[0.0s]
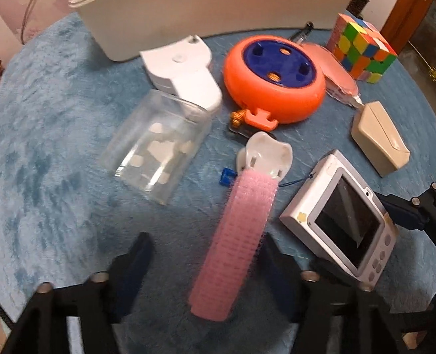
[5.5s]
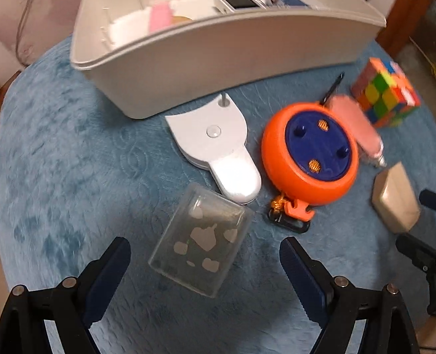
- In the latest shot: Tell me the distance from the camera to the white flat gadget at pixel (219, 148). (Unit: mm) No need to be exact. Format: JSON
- {"estimate_mm": 141}
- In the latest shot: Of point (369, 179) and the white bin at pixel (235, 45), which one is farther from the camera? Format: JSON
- {"estimate": "point (369, 179)"}
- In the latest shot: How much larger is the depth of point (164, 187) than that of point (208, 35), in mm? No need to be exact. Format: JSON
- {"estimate_mm": 47}
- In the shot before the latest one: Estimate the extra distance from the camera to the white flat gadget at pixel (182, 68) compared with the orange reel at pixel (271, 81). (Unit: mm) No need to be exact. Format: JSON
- {"estimate_mm": 21}
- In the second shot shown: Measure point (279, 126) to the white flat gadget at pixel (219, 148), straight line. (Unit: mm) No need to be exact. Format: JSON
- {"estimate_mm": 44}
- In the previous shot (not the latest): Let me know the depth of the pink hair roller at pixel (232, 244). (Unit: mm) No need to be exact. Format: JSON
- {"estimate_mm": 97}
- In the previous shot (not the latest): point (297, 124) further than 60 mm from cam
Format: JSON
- {"estimate": true}
